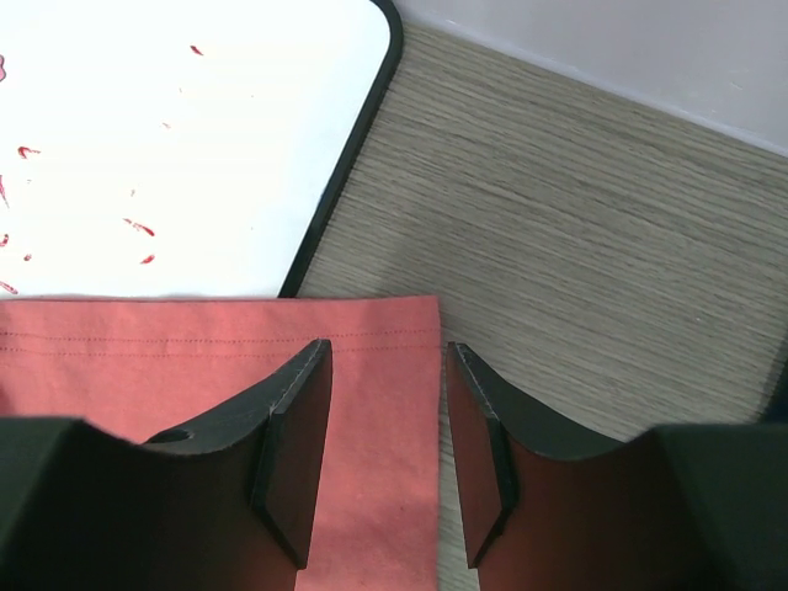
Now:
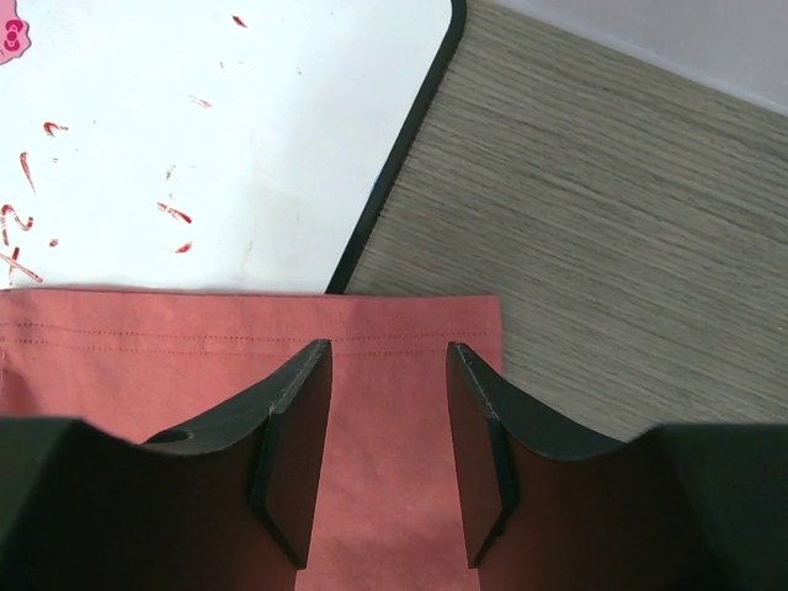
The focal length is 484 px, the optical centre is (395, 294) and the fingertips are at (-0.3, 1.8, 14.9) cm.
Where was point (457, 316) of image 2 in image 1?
[400, 316]
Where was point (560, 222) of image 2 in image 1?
[494, 226]
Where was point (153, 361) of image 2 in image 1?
[119, 364]
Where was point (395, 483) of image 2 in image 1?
[345, 472]
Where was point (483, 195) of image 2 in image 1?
[422, 203]
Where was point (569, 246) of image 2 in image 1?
[503, 248]
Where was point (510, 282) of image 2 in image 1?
[449, 283]
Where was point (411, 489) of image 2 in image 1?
[360, 477]
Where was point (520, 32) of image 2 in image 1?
[454, 53]
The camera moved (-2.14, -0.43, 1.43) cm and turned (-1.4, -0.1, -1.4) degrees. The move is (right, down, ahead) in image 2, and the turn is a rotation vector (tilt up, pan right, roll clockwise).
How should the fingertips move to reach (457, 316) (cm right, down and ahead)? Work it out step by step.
In image 1: (400, 316)
Lens distortion: small
Corrected for the turn = (400, 316) rotated by (1.4, 0.1, 1.4) degrees = (400, 304)
Parallax in x = 400 - 457 = -57 px
Pixels from centre = 400 - 395 = 5 px
Depth = (focal length * move right - pixels from centre * move ahead) / parallax = (484 * (-2.14) - 5 * 1.43) / (-57) = (-1035.76 - 7.15) / (-57) = -1042.91 / (-57) = 18.3 cm
Right of the camera = (x - centre x) * depth / focal length = (457 - 395) * 18.3 / 484 = 2.3 cm
Down from the camera = (y - centre y) * depth / focal length = (316 - 294) * 18.3 / 484 = 0.8 cm
Offset = (right, down, depth) - fingertips = (2.3, 0.8, 18.3) - (-0.3, 1.8, 14.9) = (2.6, -1.0, 3.4) cm
Would the fingertips close on that exact spot? no
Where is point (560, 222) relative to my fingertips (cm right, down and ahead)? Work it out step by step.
In image 1: (494, 226)
Lens distortion: small
Corrected for the turn = (494, 226) rotated by (1.4, 0.1, 1.4) degrees = (497, 216)
Parallax in x = 497 - 560 = -63 px
Pixels from centre = 497 - 395 = 102 px
Depth = (focal length * move right - pixels from centre * move ahead) / parallax = (484 * (-2.14) - 102 * 1.43) / (-63) = (-1035.76 - 145.86) / (-63) = -1181.62 / (-63) = 18.8 cm
Right of the camera = (x - centre x) * depth / focal length = (560 - 395) * 18.8 / 484 = 6.4 cm
Down from the camera = (y - centre y) * depth / focal length = (222 - 294) * 18.8 / 484 = -2.8 cm
Offset = (right, down, depth) - fingertips = (6.4, -2.8, 18.8) - (-0.3, 1.8, 14.9) = (6.7, -4.6, 3.9) cm
Would the fingertips close on that exact spot? no
